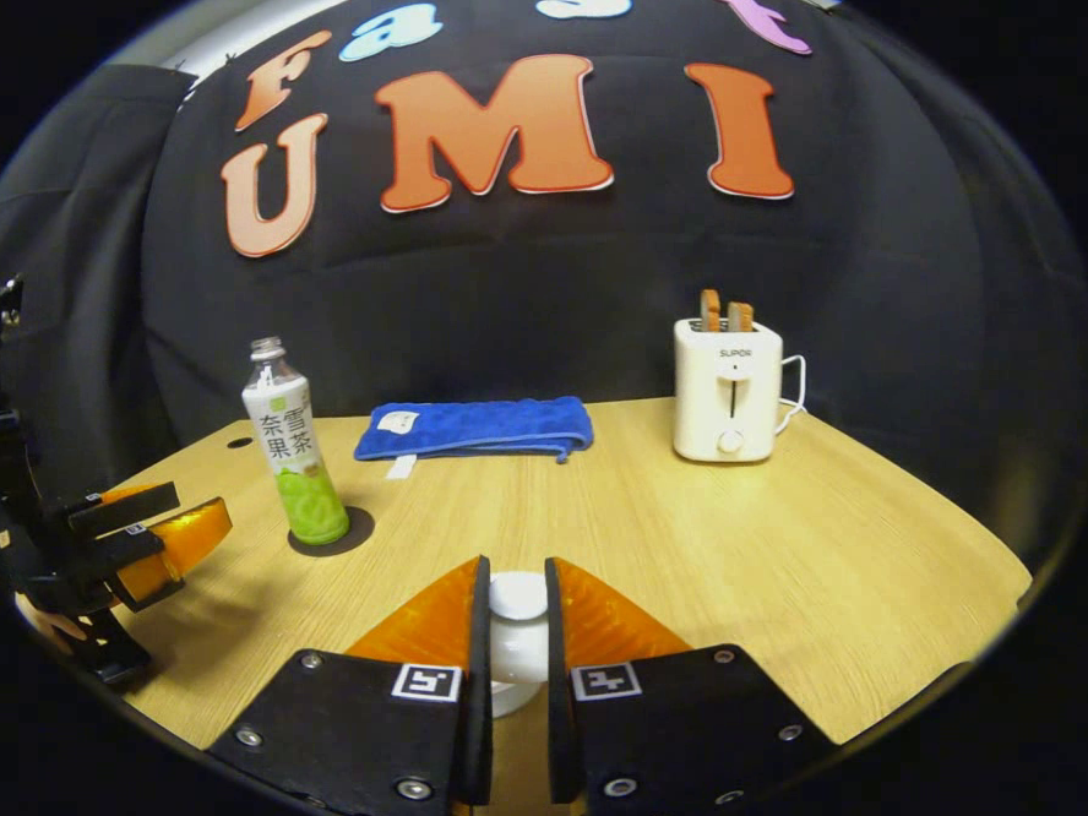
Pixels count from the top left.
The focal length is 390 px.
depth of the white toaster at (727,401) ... 386 mm.
